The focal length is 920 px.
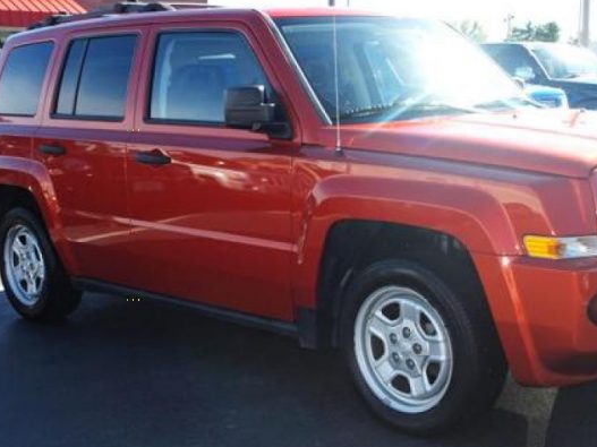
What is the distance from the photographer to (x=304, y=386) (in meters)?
4.95

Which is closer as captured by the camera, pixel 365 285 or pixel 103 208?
pixel 365 285

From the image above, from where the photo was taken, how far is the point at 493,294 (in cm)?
370

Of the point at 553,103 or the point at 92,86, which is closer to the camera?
the point at 92,86

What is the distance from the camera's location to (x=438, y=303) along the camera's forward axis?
155 inches

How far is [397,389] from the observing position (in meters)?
4.25

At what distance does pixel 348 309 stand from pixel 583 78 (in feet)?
37.0

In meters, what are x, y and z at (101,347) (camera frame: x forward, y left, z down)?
(5.85, 1.23, 0.78)

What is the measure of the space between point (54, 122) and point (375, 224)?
8.82 ft

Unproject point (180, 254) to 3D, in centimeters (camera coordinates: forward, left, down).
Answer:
(510, 64, 17)

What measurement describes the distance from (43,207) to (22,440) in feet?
6.92

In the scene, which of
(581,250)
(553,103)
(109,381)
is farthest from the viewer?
(553,103)

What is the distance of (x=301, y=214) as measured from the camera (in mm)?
4403

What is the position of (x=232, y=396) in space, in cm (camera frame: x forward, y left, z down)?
(484, 34, 91)

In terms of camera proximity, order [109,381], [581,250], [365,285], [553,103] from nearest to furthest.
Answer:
[581,250] → [365,285] → [109,381] → [553,103]

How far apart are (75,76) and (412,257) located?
286 centimetres

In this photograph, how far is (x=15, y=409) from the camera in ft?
15.7

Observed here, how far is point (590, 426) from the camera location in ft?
13.7

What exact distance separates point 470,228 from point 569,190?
42cm

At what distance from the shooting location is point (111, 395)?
194 inches

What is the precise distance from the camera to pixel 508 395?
4650 millimetres

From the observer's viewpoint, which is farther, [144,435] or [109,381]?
[109,381]

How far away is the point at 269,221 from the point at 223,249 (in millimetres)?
376
